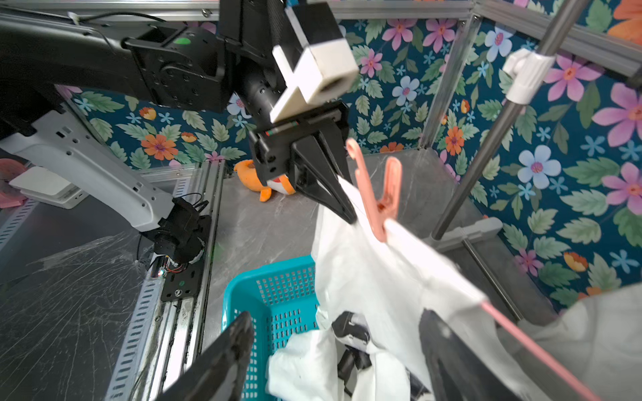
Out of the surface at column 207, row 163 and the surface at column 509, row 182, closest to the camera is the surface at column 509, row 182.
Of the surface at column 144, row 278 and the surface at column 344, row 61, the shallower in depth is the surface at column 344, row 61.
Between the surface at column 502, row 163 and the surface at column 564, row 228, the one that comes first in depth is the surface at column 564, row 228.
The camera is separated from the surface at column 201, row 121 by 66 cm.
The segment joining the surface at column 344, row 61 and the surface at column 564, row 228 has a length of 57 cm.
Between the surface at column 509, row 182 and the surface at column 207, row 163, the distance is 88 cm.
